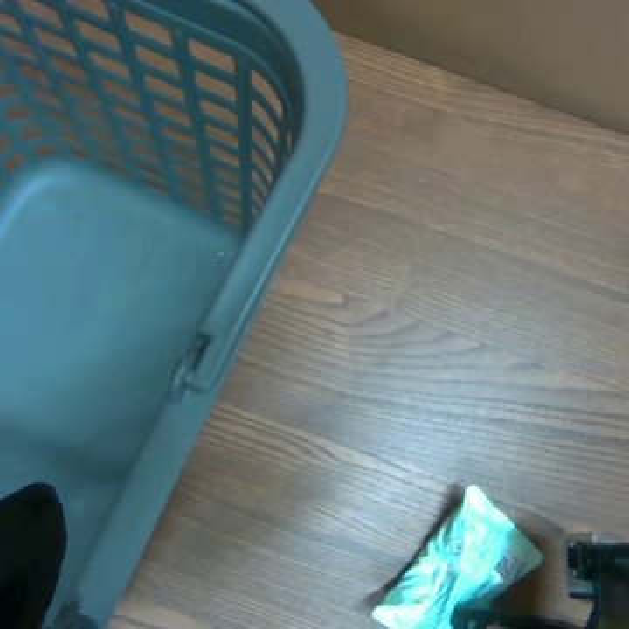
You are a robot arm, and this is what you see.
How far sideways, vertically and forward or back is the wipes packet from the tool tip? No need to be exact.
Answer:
Right: 10 cm, down: 28 cm, forward: 24 cm
